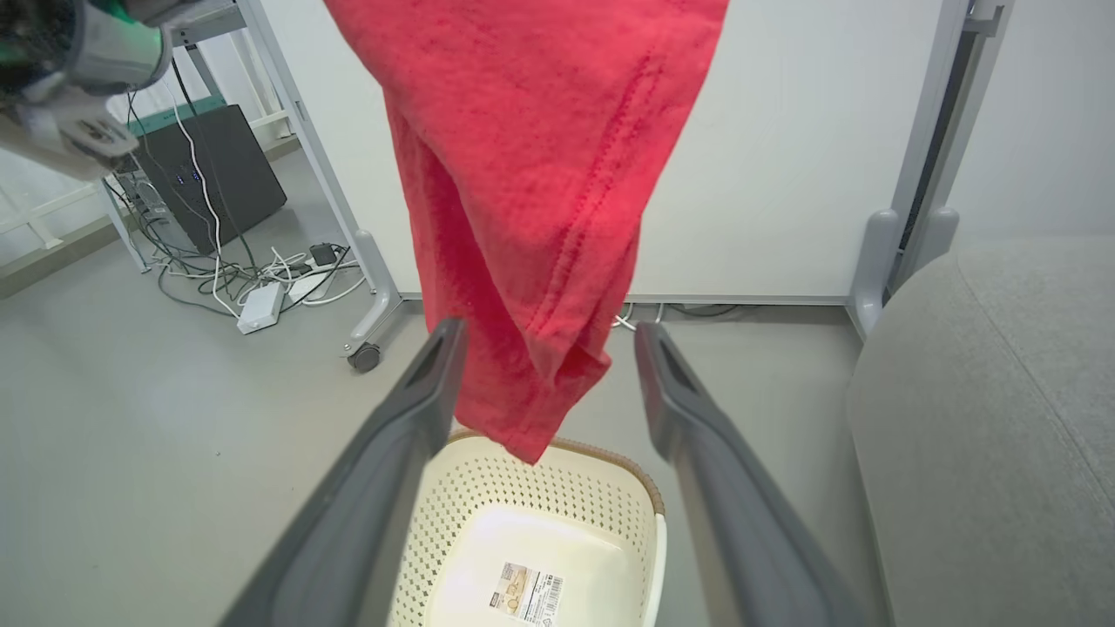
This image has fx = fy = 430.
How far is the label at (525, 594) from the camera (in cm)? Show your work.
Actual size ≈ 8.0 cm
Edges: (495, 586), (558, 604)
Apparent size = √((558 - 495)² + (604 - 586)²) = 66 px
Depth = focal length · actual size / apparent size = 430 · 8.0 / 66 = 52.1 cm
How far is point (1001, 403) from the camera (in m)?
0.264
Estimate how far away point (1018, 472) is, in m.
0.235
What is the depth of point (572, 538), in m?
0.547
